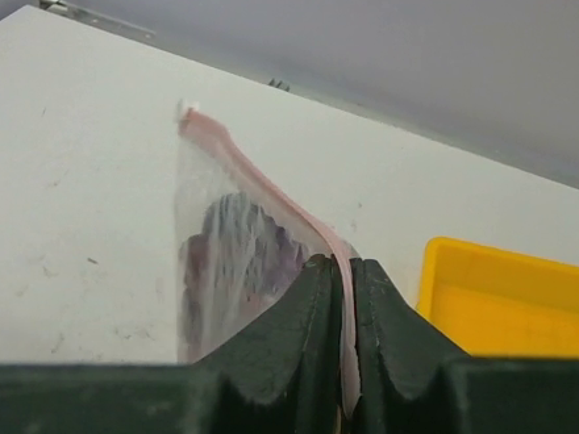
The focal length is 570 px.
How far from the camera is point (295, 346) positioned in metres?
0.086

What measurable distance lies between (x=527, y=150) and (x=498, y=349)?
31.2 centimetres

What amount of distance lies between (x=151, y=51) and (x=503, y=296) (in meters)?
0.604

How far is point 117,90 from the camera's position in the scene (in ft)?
2.618

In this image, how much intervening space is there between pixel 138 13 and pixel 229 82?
0.199 metres

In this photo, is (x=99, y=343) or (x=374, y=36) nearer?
(x=99, y=343)

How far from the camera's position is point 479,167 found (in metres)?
0.729

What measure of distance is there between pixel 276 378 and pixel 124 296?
0.545 meters

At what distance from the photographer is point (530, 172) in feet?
2.385

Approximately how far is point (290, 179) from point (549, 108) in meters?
0.337

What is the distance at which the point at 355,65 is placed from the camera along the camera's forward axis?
772mm

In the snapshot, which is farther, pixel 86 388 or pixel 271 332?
pixel 271 332

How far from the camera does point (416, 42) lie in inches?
27.75

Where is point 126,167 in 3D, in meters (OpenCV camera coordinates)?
(-0.192, -0.060, 0.704)

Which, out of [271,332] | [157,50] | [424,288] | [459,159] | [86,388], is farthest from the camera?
[157,50]

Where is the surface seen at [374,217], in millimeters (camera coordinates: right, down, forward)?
(100, 0, 666)

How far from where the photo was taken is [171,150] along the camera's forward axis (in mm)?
725

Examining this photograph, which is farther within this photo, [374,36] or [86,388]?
[374,36]

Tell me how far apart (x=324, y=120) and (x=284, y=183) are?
13.3 cm

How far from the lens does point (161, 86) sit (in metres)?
0.808

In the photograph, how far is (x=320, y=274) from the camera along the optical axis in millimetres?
122

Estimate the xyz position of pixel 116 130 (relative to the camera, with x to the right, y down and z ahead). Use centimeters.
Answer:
(-21.6, -11.0, 74.5)

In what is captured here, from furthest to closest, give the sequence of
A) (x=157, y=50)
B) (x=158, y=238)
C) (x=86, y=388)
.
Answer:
(x=157, y=50), (x=158, y=238), (x=86, y=388)
